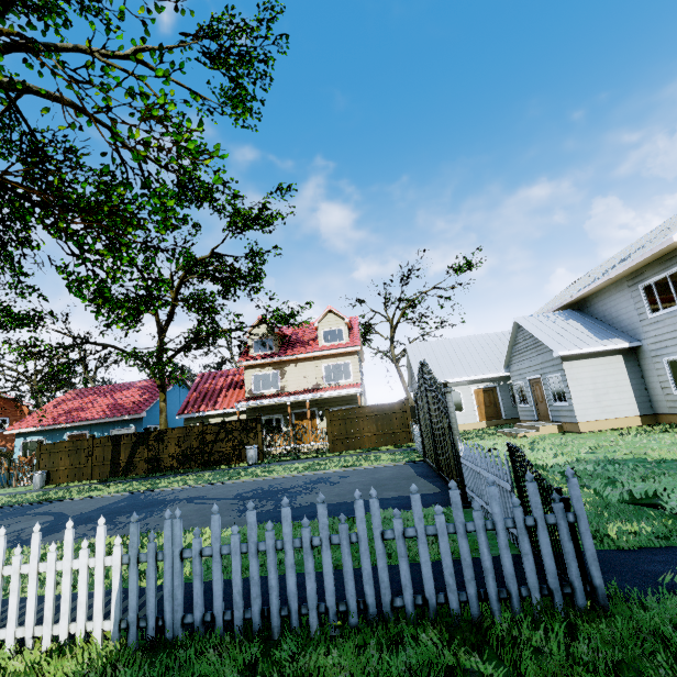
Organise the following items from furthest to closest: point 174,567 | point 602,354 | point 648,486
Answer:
point 602,354
point 648,486
point 174,567

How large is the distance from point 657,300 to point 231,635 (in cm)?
1710

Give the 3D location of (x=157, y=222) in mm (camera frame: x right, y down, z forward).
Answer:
(-6760, -4339, 13117)

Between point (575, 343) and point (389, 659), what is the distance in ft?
52.5

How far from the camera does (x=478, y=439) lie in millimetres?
17766

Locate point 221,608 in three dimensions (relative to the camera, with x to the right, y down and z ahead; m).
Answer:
(-1.14, 2.63, 3.46)

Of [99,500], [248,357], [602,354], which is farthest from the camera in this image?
[248,357]

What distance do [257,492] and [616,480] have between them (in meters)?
9.60

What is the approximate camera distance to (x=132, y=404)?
26.4 meters

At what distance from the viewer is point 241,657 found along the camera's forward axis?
9.86ft

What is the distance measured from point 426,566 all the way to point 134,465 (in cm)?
2153

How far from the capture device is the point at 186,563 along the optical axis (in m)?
5.74

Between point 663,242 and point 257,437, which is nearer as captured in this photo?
point 663,242

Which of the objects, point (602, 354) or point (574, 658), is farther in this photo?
point (602, 354)

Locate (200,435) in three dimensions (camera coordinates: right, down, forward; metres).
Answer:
(-7.82, 5.50, 20.00)

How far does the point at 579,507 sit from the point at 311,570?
2612mm

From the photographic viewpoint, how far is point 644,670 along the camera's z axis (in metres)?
2.41

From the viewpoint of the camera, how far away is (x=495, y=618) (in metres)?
3.06

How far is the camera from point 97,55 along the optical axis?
14436 mm

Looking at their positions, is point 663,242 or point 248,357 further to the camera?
point 248,357

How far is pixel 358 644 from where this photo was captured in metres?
3.10

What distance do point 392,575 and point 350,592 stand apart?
4.09 ft

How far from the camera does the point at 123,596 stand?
4702mm
